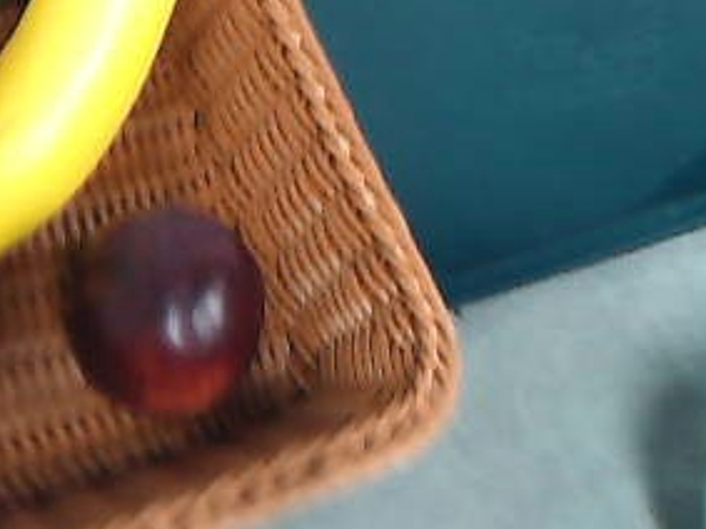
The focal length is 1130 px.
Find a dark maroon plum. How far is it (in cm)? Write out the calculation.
Pixel: (165, 310)
Edges: (164, 208), (164, 415)
Size in pixels = 415 - 208 = 207 px
Actual size ≈ 6.1 cm
Distance = focal length * actual size / size in pixels = 1130 * 6.1 / 207 = 33.3 cm
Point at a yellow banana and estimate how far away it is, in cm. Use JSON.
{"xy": [1, 123], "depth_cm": 34.1}
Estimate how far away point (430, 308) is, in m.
0.35
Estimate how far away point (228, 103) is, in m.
0.40
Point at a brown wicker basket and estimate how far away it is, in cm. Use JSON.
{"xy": [375, 275], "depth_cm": 35.9}
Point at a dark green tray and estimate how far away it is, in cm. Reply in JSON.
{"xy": [585, 71], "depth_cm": 47.7}
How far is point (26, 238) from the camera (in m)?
0.38
